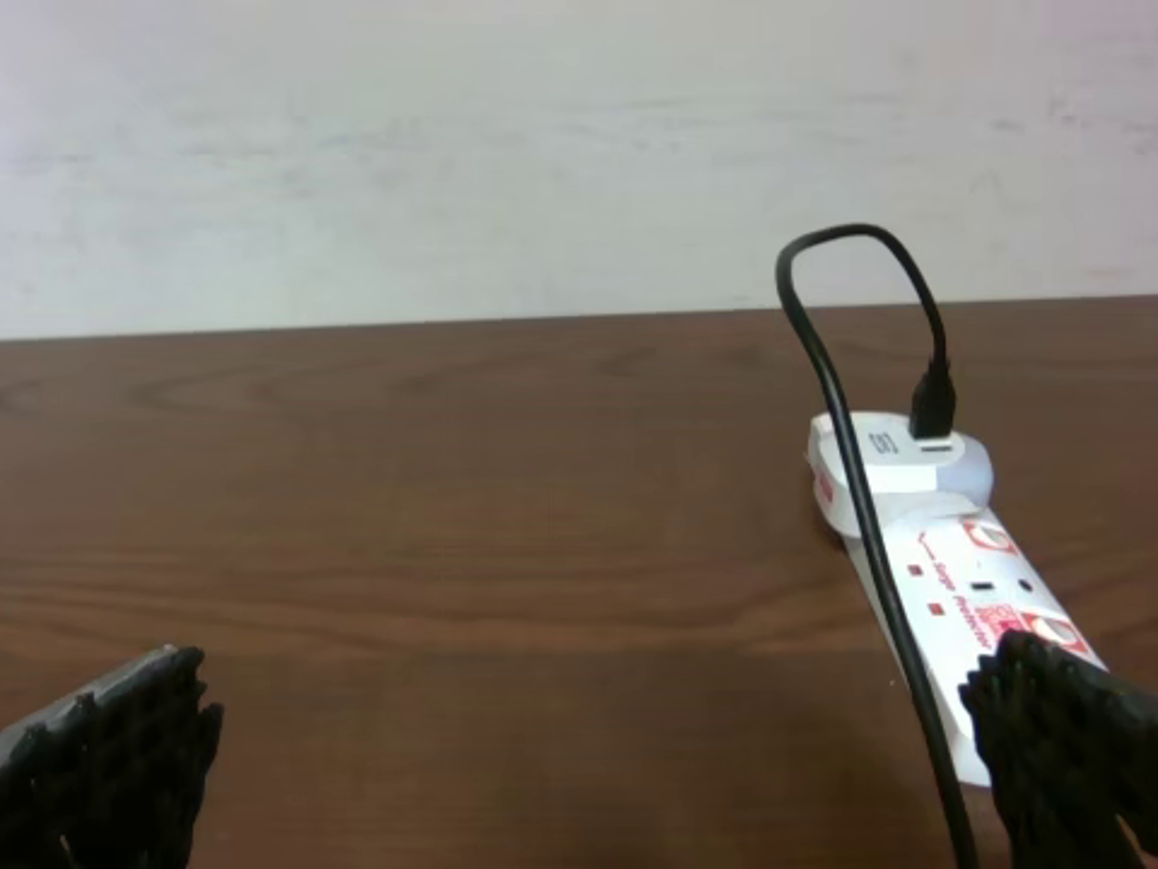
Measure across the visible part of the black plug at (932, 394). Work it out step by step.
Actual size ≈ 3.3 cm
Edges: (932, 360), (932, 438)
Size in the image = 438 − 360 = 78 px
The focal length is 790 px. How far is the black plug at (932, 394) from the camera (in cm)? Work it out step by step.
Distance = focal length × actual size / size in the image = 790 × 3.3 / 78 = 33.4 cm
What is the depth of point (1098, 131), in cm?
54.1
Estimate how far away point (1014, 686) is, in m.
0.084
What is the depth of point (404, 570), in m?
0.372
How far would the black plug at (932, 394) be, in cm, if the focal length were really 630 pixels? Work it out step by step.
Distance = focal length × actual size / size in the image = 630 × 3.3 / 78 = 26.7 cm
